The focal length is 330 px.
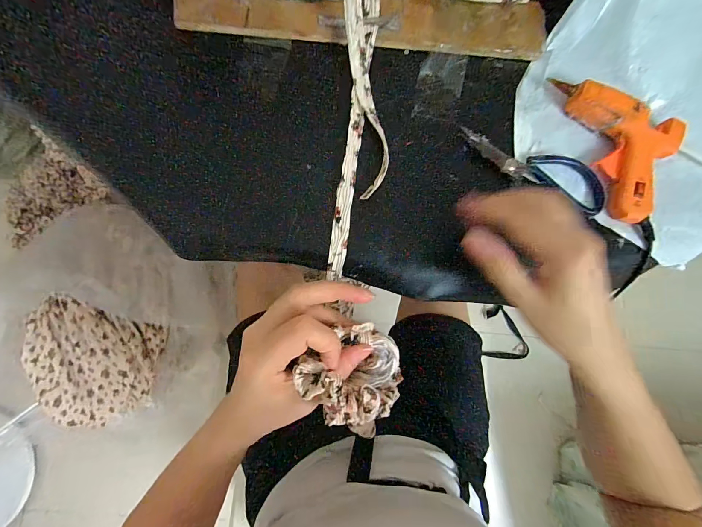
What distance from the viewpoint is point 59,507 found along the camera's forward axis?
0.941m

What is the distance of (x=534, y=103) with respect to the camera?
13.63 inches

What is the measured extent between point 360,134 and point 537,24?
0.220 m

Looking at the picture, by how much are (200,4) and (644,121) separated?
440mm

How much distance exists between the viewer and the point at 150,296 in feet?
2.163

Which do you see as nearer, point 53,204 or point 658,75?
point 658,75

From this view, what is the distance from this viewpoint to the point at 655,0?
31.4cm

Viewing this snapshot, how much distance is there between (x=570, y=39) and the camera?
1.115 feet

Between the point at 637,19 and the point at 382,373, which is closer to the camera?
the point at 382,373

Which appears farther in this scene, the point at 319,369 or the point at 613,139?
the point at 613,139

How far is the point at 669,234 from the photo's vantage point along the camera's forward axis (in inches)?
14.35

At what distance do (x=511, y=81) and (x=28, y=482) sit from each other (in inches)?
55.03

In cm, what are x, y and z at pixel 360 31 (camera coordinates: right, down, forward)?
(0.9, -21.3, 30.7)

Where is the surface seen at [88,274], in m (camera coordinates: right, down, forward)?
(-0.499, 0.021, 0.633)

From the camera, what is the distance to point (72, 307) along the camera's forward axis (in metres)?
0.619

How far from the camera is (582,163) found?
0.339 metres

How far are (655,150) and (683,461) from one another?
28.5cm

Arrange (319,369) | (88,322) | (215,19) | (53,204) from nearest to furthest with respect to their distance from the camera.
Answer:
(319,369)
(215,19)
(88,322)
(53,204)

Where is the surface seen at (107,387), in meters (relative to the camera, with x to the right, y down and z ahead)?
(-0.509, 0.260, 0.696)

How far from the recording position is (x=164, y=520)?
28.0cm

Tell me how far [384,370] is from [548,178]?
0.821 feet

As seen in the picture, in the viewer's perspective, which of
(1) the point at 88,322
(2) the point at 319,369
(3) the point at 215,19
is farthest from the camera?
(1) the point at 88,322

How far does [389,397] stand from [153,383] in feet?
2.079
